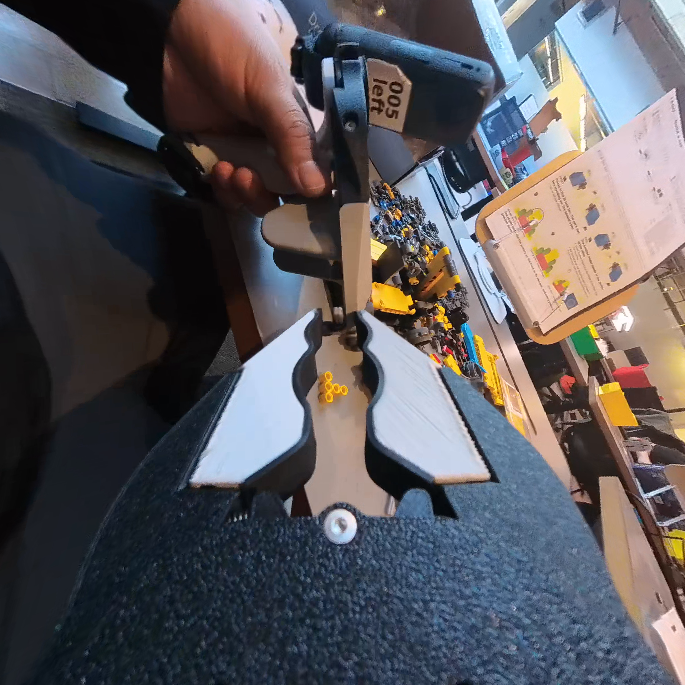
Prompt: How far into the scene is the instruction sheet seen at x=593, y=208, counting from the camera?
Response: ~22 in

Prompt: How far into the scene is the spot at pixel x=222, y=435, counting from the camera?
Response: ~3 in

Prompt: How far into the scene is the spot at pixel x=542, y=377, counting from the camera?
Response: ~80 in

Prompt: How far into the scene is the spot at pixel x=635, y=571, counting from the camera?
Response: ~17 in

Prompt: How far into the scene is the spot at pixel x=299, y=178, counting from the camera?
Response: ~6 in

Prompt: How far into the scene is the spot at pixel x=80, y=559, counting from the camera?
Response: ~6 in

